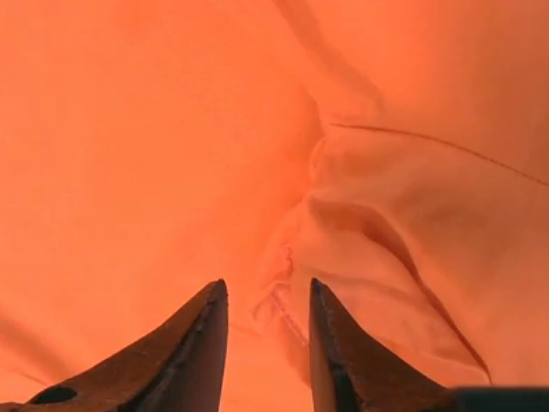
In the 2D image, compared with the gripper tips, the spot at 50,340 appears lower.
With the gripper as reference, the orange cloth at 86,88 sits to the left.
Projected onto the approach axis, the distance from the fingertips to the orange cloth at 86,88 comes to 8.3 centimeters.
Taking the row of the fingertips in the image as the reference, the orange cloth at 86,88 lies above it.
